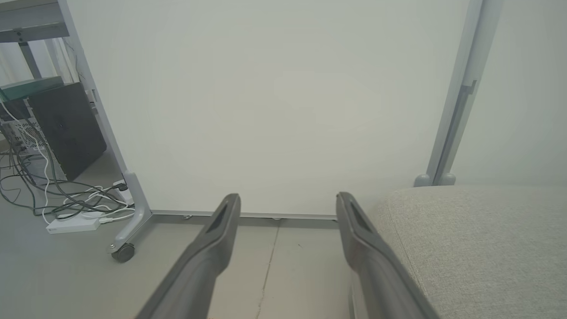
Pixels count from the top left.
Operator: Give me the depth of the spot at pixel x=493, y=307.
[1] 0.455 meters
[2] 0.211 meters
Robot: [2]
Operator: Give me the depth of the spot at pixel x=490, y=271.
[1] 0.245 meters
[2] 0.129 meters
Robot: [1]
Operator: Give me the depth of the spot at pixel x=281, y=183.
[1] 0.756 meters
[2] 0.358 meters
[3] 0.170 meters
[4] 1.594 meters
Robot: [1]
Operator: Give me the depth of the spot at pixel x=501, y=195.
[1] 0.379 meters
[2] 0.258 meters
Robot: [1]
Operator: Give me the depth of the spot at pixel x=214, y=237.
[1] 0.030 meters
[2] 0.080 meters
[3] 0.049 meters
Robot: [2]
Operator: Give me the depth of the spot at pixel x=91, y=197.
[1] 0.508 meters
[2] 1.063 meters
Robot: [2]
